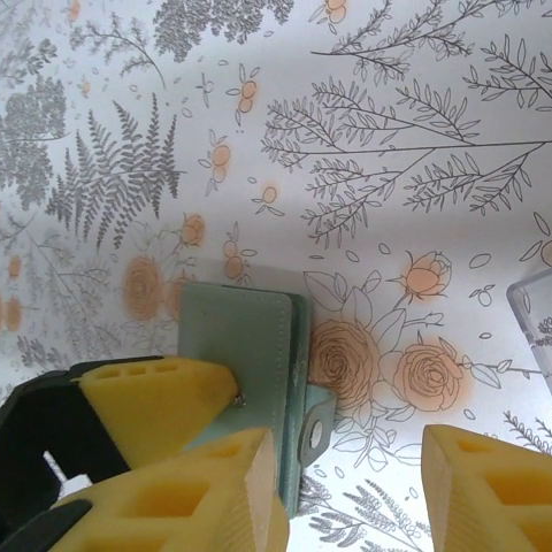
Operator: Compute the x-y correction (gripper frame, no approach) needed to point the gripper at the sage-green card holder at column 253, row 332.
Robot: left by 4.1 centimeters; down by 3.9 centimeters
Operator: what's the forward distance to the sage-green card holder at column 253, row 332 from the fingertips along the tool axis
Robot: about 10.7 centimeters
